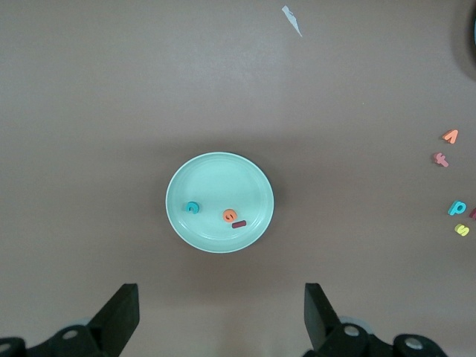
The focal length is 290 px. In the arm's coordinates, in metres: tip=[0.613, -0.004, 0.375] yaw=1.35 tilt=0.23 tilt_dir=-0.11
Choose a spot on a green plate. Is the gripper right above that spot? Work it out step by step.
Green plate: pixel (222, 181)
Where the gripper would land: (228, 154)
Offset right in the picture ≈ -0.014 m
Offset up in the picture ≈ -0.054 m
Picture right, in the arm's axes = (cos(yaw), sin(yaw)) = (cos(1.35), sin(1.35)) = (0.219, 0.976)
Picture up, in the arm's axes = (-sin(yaw), cos(yaw)) = (-0.976, 0.219)
Move = offset right × picture right + offset up × picture up = -0.014 × (0.219, 0.976) + (-0.054) × (-0.976, 0.219) = (0.050, -0.025) m
Target = tip + move = (0.613, -0.004) + (0.050, -0.025) = (0.663, -0.029) m
Length of the move = √(0.050² + (-0.025)²) = 0.056 m
Lined up (within 0.02 m)? 0.056 ≥ 0.02, so no
